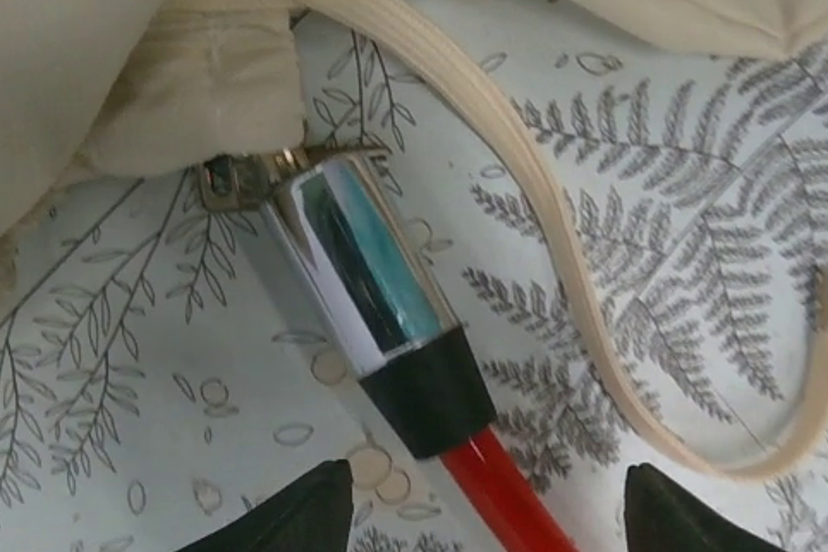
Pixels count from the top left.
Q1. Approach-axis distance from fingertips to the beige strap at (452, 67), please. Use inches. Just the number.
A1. 2.3

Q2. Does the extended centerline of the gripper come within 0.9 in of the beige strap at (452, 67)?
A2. No

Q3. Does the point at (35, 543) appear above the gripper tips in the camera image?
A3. No

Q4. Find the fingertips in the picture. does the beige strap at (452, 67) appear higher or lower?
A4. Higher

